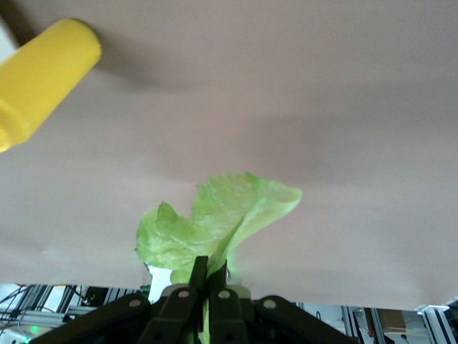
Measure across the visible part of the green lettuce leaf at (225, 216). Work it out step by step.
True span ≈ 9.5 cm
Opposite edges: (144, 261), (284, 185)
Apparent span = √((284 − 144)² + (261 − 185)²) = 159 px
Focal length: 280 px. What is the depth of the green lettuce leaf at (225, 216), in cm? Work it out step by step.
Depth = focal length × true span / apparent span = 280 × 9.5 / 159 = 16.7 cm
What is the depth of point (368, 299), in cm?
72.9
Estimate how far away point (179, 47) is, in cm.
28.0
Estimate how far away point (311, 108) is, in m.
0.318
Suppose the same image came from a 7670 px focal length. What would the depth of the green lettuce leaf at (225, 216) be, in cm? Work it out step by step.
Depth = focal length × true span / apparent span = 7670 × 9.5 / 159 = 458.3 cm
